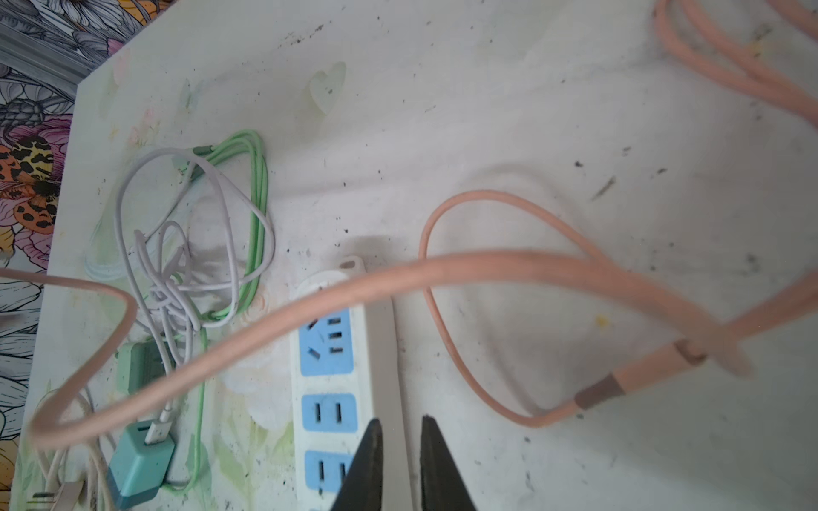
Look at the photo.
A curtain is lowered over the photo from its top edge. Which of the white power strip at <342, 348> or the plug at <140, 462> gets covered first? the white power strip
Suppose a tracker confused the two and placed the white power strip at <342, 348> at the plug at <140, 462>'s location. In the image, is its error toward the right or left? left
To widen the gap between the white power strip at <342, 348> and the plug at <140, 462>, which way in the picture should the white power strip at <342, 348> be slid, left or right? right
A robot ignoring depth compares the image sizes of the white power strip at <342, 348> and the plug at <140, 462>. Would it overestimate or underestimate the true size of the white power strip at <342, 348> relative to the plug at <140, 462>? overestimate
